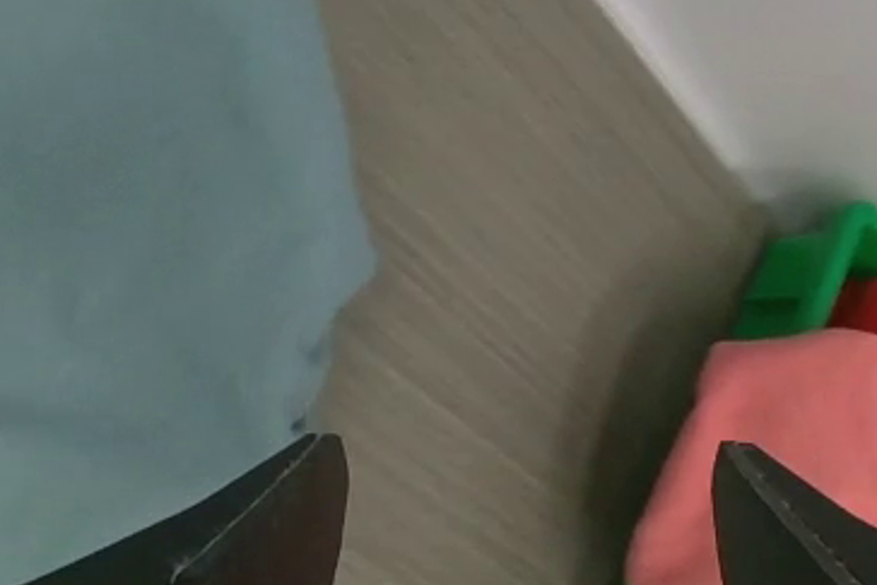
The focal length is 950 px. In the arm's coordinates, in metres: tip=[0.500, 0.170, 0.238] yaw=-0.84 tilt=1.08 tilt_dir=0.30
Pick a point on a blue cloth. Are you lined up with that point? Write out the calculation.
Blue cloth: pixel (68, 249)
Spot straight below the gripper: (142, 424)
Offset right in the picture ≈ -0.026 m
Offset up in the picture ≈ 0.057 m
Picture right, in the arm's axes = (cos(yaw), sin(yaw)) = (cos(-0.84), sin(-0.84)) = (0.667, -0.745)
Picture up, in the arm's axes = (-sin(yaw), cos(yaw)) = (0.745, 0.667)
Move = offset right * picture right + offset up * picture up = -0.026 * (0.667, -0.745) + 0.057 * (0.745, 0.667) = (0.025, 0.057) m
New position = tip + move = (0.500, 0.170) + (0.025, 0.057) = (0.525, 0.227) m
Distance to move = sqrt(0.025^2 + 0.057^2) = 0.062 m
Lined up (within 0.02 m)? 0.062 >= 0.02, so no
